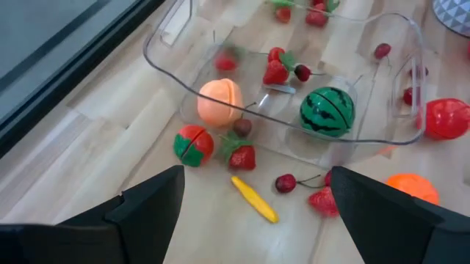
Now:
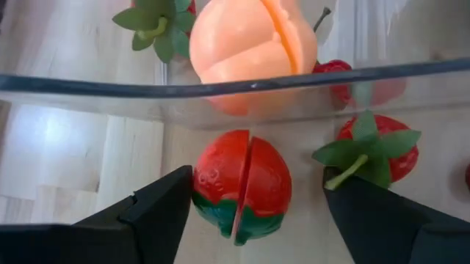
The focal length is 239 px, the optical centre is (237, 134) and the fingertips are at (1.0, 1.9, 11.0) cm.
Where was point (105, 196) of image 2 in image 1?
[128, 133]
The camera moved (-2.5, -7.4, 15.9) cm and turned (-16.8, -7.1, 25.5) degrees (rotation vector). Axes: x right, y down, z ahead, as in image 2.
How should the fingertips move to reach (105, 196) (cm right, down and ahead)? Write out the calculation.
Match in image 1: (128, 133)
Lens distortion: small
Without the rotation = (128, 133) rotated by (16.8, 7.1, -25.5) degrees = (155, 105)
Disparity in y = 105 − 196 = -91 px
Pixels from centre = 105 − 134 = -29 px
Depth = (focal length × move down − pixels from centre × move ahead) / disparity = (239 × (-7.4) − (-29) × 15.9) / (-91) = (-1768.6 − (-461.1)) / (-91) = -1307.5 / (-91) = 14.4 cm
Right of the camera = (x − centre x) × depth / focal length = (105 − 237) × 14.4 / 239 = -8.0 cm
Down from the camera = (y − centre y) × depth / focal length = (196 − 134) × 14.4 / 239 = 3.7 cm
Offset = (right, down, depth) − fingertips = (-8.0, 3.7, 14.4) − (1.0, 1.9, 11.0) = (-9.0, 1.8, 3.4) cm
Would closing now pinch that exact spot? no
